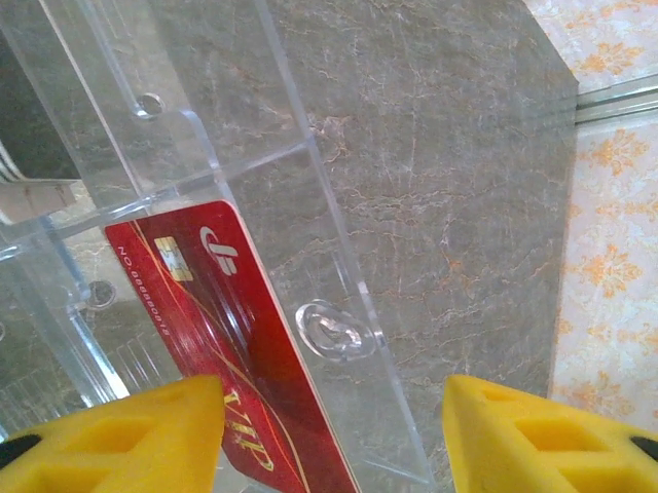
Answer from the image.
The camera is separated from the spot at pixel <423, 52> by 27 centimetres.
The camera sees the spot at pixel <415, 121> at a depth of 26 centimetres.
The range from the camera to the spot at pixel <83, 155> is 14 centimetres.
The spot at pixel <423, 185> has a depth from the camera of 27 centimetres.
